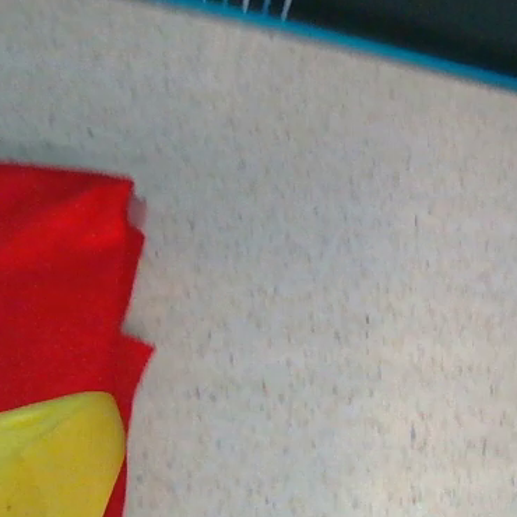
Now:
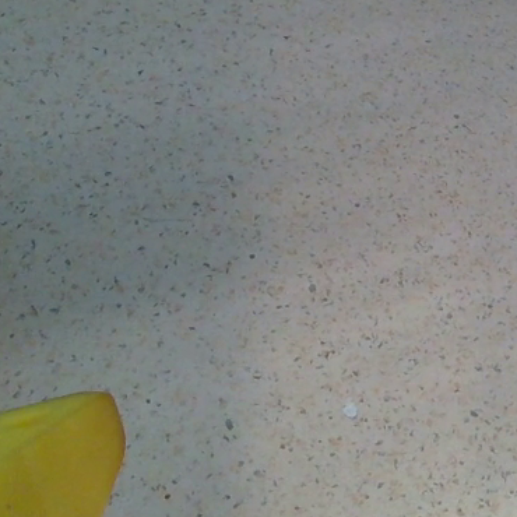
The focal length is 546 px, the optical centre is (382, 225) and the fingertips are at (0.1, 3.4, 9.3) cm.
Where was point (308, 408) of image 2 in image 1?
out of view
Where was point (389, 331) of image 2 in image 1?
[467, 491]
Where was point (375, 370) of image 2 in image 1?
out of view
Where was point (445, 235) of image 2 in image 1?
out of view
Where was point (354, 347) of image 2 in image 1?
[436, 499]
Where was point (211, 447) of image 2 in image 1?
out of view
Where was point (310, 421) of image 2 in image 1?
out of view
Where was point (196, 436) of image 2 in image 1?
out of view
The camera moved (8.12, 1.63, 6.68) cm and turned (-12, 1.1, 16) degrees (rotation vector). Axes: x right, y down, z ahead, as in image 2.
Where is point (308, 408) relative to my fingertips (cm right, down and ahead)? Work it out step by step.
In image 1: out of view, so can't triangulate
Estimated depth ≈ 28.9 cm
Right of the camera = (x − centre x) × depth ÷ focal length = (308 − 382) × 28.9 ÷ 546 = -3.9 cm
Down from the camera = (y − centre y) × depth ÷ focal length = (408 − 225) × 28.9 ÷ 546 = 9.7 cm
From the fingertips = (right, down, depth) − fingertips = (-3.9, 9.7, 28.9) − (0.1, 3.4, 9.3) = (-4.0, 6.3, 19.6) cm
Between the fingers? no
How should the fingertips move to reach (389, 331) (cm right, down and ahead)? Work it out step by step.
In image 1: (467, 491)
Lens distortion: small
Corrected for the turn = (467, 491) rotated by (12, -1.1, -16) degrees = (501, 333)
Parallax in x = 501 − 389 = 112 px
Pixels from centre = 501 − 382 = 119 px
Depth = (focal length × move right − pixels from centre × move ahead) ÷ parallax = (546 × 8.12 − 119 × 6.68) ÷ 112 = (4433.52 − 794.92) ÷ 112 = 3638.6 ÷ 112 = 32.5 cm
Right of the camera = (x − centre x) × depth ÷ focal length = (389 − 382) × 32.5 ÷ 546 = 0.4 cm
Down from the camera = (y − centre y) × depth ÷ focal length = (331 − 225) × 32.5 ÷ 546 = 6.3 cm
From the fingertips = (right, down, depth) − fingertips = (0.4, 6.3, 32.5) − (0.1, 3.4, 9.3) = (0.3, 2.9, 23.2) cm
Between the fingers? no
